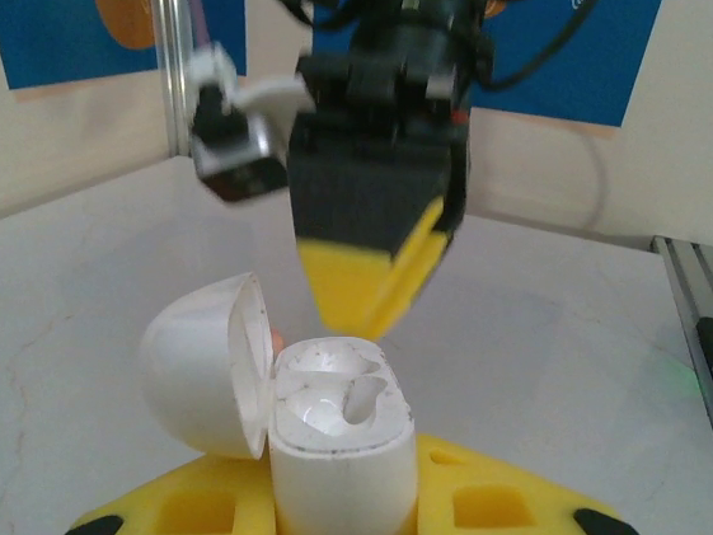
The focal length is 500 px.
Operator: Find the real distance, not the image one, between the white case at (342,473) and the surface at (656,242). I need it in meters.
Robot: The real-world distance between the white case at (342,473) and the surface at (656,242) is approximately 0.684m.
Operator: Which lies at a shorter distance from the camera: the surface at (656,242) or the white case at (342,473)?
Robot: Measured from the camera, the closer of the surface at (656,242) and the white case at (342,473) is the white case at (342,473).
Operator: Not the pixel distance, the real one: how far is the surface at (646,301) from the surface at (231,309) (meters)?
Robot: Taking depth into account, the surface at (646,301) and the surface at (231,309) are 0.521m apart.
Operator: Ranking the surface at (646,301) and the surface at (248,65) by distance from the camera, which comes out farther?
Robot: Between the surface at (248,65) and the surface at (646,301), the one that lies farther from the camera is the surface at (248,65).
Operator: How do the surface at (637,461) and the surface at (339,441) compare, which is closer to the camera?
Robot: Of the surface at (637,461) and the surface at (339,441), the lower depth value goes to the surface at (339,441).
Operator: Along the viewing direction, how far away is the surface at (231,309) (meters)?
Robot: In this image, the depth of the surface at (231,309) is roughly 0.068m.
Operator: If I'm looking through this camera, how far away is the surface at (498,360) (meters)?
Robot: The surface at (498,360) appears at a camera distance of 0.394m.
